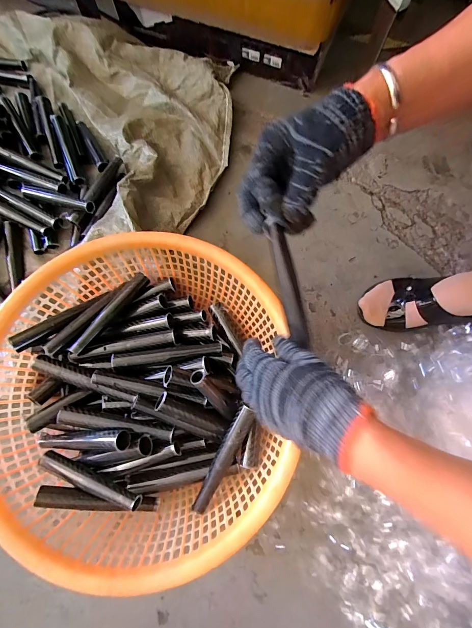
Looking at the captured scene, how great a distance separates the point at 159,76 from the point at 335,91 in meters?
0.517

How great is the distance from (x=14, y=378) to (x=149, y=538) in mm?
274

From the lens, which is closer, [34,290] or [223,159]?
[34,290]

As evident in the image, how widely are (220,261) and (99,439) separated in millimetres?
273

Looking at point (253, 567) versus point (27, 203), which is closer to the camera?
point (253, 567)

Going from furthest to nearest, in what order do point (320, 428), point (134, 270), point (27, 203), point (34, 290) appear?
point (27, 203) > point (134, 270) > point (34, 290) > point (320, 428)

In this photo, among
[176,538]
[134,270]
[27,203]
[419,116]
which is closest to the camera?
[419,116]

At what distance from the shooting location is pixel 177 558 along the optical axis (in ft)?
1.046

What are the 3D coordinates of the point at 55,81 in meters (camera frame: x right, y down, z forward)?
(-0.370, -0.478, 0.603)

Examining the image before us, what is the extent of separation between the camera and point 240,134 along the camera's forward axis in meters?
0.602

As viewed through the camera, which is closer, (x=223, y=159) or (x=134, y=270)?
(x=134, y=270)

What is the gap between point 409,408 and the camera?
0.422 meters

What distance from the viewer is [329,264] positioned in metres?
0.527

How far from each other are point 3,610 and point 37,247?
1.725 feet

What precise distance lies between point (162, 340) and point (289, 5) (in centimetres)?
64.7

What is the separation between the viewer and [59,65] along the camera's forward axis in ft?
1.883

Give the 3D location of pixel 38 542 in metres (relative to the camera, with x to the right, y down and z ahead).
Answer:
(-0.213, 0.247, 0.318)

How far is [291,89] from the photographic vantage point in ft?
2.031

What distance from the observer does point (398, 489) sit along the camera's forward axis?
0.205 meters

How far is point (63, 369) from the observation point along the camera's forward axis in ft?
1.300

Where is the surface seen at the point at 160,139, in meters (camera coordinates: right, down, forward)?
(-0.148, -0.341, 0.573)

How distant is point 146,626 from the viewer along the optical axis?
0.395m

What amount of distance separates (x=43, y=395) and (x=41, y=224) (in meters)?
0.293
